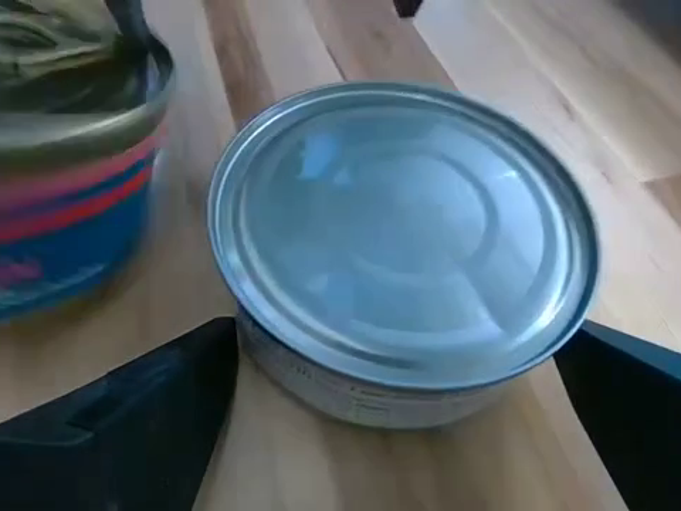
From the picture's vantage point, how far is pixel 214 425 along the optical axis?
0.309 feet

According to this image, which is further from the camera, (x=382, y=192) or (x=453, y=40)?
(x=453, y=40)

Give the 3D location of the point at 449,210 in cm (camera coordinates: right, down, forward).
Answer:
(2.3, -1.0, 9.8)

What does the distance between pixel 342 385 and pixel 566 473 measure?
0.06 m

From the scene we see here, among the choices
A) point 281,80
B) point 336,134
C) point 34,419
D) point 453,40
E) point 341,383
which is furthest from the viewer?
point 453,40

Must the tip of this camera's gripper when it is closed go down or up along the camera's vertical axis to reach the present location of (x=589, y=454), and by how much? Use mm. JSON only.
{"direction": "down", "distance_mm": 28}

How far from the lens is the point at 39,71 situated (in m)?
0.10

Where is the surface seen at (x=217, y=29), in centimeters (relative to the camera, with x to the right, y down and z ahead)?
(-4.9, -9.1, 18.6)

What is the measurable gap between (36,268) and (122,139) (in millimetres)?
33

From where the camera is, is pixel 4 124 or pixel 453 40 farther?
pixel 453 40

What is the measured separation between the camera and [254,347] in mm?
105

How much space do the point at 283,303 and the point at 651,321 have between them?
106mm

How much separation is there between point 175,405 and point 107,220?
49 millimetres

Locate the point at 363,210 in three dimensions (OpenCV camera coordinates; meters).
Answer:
(0.005, -0.009, 0.098)

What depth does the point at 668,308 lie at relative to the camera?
0.13 m

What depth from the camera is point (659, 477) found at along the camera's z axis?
73 mm

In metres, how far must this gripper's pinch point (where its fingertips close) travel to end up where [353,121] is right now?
0.05

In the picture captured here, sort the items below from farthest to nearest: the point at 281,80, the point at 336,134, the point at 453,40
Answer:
the point at 453,40, the point at 281,80, the point at 336,134

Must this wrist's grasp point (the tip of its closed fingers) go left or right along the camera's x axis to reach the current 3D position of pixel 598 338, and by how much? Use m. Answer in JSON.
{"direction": "right", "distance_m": 0.036}

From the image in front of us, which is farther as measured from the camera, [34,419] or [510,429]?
[510,429]

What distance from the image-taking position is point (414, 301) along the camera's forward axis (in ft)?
0.29

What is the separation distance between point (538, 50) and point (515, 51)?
0.01 meters

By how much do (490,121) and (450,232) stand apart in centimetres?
3.5

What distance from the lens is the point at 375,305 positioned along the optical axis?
87mm

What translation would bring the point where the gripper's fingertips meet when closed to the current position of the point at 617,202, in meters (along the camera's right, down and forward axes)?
(0.079, -0.036, 0.042)

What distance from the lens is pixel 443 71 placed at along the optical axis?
183 mm

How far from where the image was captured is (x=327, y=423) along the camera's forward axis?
0.10 meters
